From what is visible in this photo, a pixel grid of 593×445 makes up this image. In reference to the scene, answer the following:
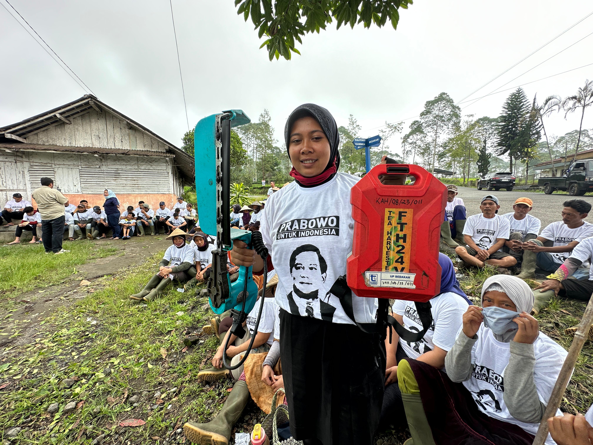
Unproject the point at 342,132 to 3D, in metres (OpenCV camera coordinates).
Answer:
(6.88, -13.42, 36.62)

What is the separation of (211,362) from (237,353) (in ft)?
1.84

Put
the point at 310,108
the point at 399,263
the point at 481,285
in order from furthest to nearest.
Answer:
the point at 481,285 > the point at 310,108 > the point at 399,263

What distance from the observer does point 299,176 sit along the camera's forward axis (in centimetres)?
111

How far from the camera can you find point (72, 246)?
26.2 ft

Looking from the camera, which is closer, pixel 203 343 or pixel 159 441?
pixel 159 441

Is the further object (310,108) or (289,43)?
(289,43)

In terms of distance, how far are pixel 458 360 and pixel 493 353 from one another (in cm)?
25

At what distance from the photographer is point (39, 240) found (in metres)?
8.80

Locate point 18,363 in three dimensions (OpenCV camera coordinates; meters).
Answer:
(-3.09, 1.56, 2.73)

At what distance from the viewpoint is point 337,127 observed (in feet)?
3.68

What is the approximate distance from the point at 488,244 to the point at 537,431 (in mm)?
4377

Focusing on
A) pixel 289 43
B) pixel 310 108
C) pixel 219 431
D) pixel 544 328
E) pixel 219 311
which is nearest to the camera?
pixel 310 108

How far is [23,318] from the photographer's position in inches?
145

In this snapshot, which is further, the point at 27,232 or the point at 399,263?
the point at 27,232

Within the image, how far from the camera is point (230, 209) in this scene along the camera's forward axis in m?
1.04

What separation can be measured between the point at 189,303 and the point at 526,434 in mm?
4125

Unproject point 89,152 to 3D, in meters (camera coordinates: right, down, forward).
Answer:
(-8.83, -2.98, 10.49)

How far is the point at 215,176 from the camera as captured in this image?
1144 millimetres

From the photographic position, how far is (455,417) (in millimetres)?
1519

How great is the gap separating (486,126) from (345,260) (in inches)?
1696

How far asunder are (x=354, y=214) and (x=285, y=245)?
1.14 feet

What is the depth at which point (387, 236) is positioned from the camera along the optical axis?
84 cm
